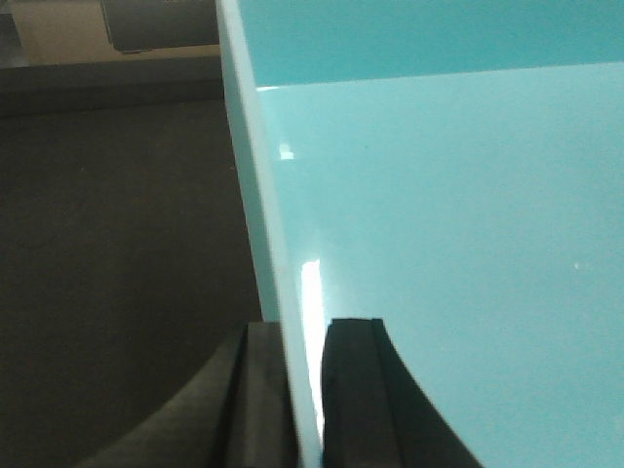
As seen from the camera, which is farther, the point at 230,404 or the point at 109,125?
the point at 109,125

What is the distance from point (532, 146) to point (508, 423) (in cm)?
13.0

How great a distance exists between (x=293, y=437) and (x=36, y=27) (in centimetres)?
93.6

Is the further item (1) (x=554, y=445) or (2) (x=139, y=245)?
(2) (x=139, y=245)

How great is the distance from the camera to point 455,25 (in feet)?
0.753

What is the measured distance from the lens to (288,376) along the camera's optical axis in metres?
0.093

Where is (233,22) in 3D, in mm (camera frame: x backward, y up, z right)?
(-143, 57, -19)

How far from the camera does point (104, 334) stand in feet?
1.730

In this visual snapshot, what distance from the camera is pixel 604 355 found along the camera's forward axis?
21.4 cm

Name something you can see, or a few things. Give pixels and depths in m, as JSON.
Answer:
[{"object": "light turquoise smooth plastic tub", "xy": [440, 245], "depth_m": 0.219}]

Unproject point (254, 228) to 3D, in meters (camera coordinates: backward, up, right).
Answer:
(-0.157, -0.005, -0.014)

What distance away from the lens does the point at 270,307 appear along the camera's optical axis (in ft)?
0.439

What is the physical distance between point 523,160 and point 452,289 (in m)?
0.077

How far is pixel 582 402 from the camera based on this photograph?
20.5 cm

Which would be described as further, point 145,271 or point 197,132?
point 197,132

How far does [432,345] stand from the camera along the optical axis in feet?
0.667

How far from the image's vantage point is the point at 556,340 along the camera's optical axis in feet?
0.698

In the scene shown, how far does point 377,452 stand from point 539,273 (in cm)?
18.1
